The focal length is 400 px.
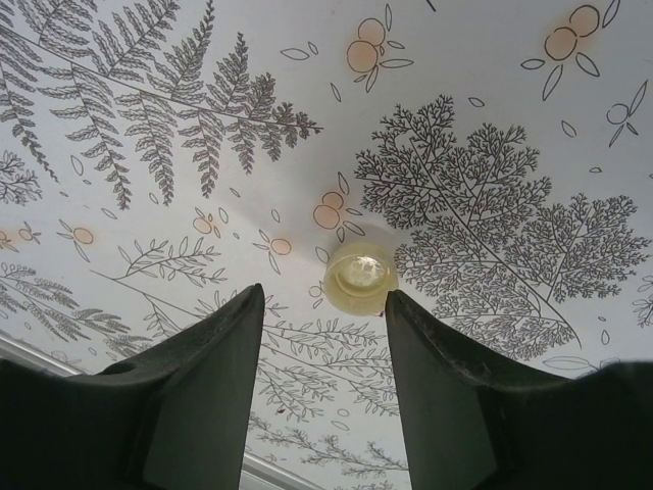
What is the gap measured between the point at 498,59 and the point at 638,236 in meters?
0.089

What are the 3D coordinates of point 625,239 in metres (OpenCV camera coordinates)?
(0.115, -0.002, 0.153)

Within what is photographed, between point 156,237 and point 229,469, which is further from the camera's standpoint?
point 156,237

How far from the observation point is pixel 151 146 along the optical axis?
0.153 meters

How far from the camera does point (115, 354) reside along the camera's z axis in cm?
21.3

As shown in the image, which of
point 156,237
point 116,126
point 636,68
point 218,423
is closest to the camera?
point 218,423

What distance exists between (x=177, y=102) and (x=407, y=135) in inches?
3.29

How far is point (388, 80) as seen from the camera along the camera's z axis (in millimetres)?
134

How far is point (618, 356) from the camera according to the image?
18.2 cm

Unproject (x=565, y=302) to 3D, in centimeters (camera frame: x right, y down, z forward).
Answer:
(10.1, 2.5, 17.0)

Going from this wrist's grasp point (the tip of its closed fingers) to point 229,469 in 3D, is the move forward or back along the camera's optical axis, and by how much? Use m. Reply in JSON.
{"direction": "back", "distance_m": 0.050}

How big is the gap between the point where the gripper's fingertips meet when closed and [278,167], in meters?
0.051

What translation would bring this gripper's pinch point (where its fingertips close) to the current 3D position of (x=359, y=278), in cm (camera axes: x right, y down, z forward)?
(1.5, -0.5, 1.8)

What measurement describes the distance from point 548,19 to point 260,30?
0.089 meters

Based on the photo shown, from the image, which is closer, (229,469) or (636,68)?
(229,469)

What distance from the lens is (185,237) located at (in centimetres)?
17.2

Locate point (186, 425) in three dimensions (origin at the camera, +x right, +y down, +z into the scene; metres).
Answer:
(-0.025, 0.032, 0.070)

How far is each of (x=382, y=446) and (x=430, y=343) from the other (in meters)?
0.168

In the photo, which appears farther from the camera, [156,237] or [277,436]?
[277,436]

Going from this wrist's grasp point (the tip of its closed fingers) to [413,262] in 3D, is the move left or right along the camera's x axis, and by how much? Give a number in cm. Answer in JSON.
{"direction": "right", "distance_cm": 3.7}

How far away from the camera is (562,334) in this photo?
0.178m

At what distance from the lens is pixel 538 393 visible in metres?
0.044

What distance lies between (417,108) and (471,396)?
0.103 m

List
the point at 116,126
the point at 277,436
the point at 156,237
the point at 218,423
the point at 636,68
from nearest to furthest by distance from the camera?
the point at 218,423 → the point at 636,68 → the point at 116,126 → the point at 156,237 → the point at 277,436

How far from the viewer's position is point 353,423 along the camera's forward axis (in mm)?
222

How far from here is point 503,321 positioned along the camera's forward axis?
17.8 centimetres

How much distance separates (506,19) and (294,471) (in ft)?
0.850
